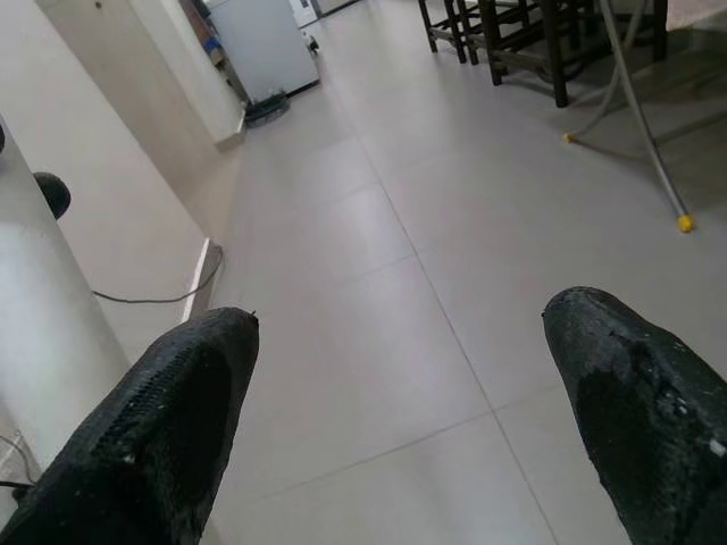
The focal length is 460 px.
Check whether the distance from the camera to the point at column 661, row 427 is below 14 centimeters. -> yep
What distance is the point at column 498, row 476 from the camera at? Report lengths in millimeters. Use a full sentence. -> Looking through the camera, the point at column 498, row 476 is about 763 millimeters away.
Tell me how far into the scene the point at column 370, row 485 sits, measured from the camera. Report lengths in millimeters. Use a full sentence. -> The point at column 370, row 485 has a depth from the camera of 822 millimeters.
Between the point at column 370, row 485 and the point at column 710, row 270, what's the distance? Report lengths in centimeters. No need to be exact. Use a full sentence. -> The segment joining the point at column 370, row 485 and the point at column 710, row 270 has a length of 74 centimeters.
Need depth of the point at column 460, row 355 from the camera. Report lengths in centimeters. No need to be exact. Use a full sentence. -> In this image, the depth of the point at column 460, row 355 is roughly 94 centimeters.
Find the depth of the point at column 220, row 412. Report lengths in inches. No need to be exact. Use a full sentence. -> The point at column 220, row 412 sits 3 inches from the camera.
